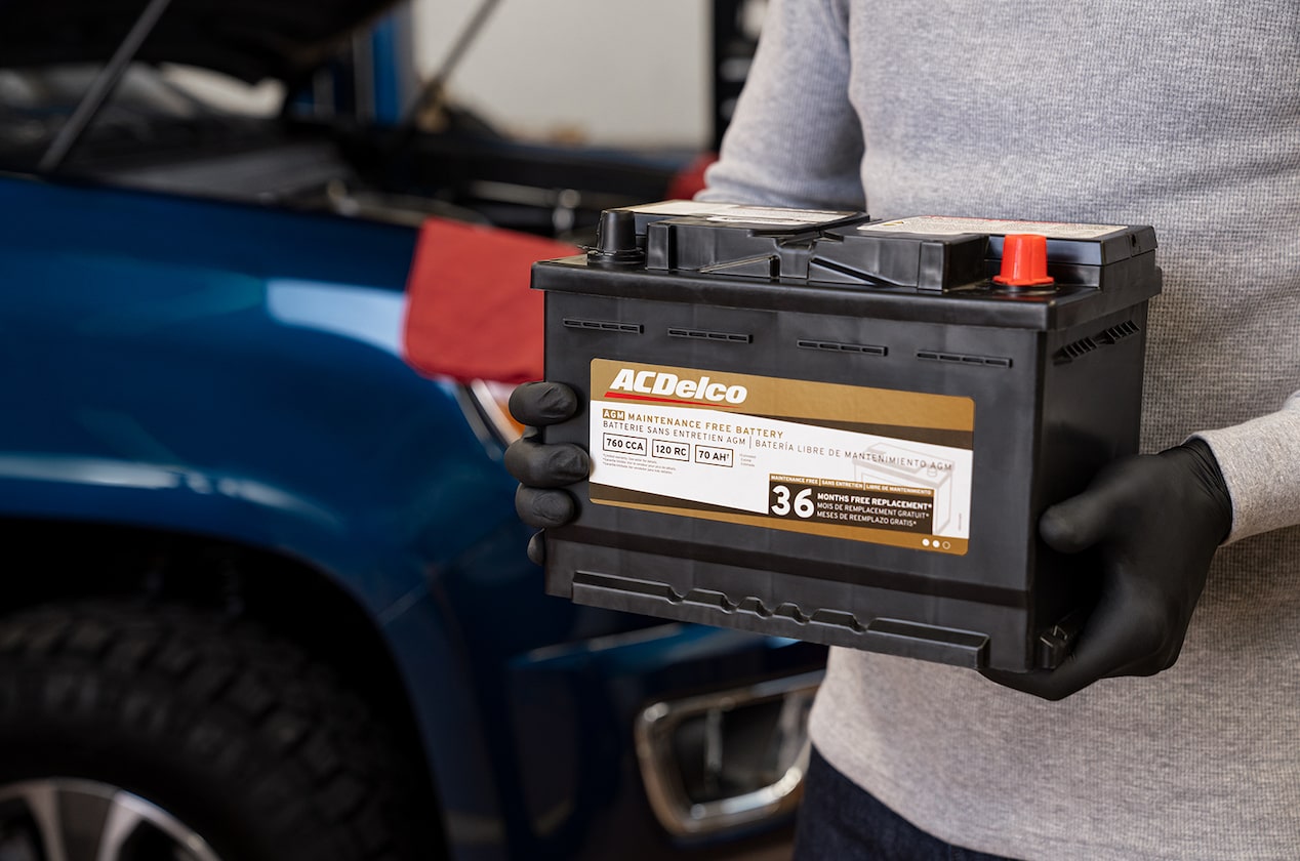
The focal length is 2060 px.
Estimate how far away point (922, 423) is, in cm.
109.7
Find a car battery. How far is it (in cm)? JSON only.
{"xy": [844, 419], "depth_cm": 111.5}
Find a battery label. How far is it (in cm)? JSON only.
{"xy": [782, 453], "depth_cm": 113.1}
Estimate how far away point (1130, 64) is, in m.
1.190
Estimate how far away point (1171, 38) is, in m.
1.177
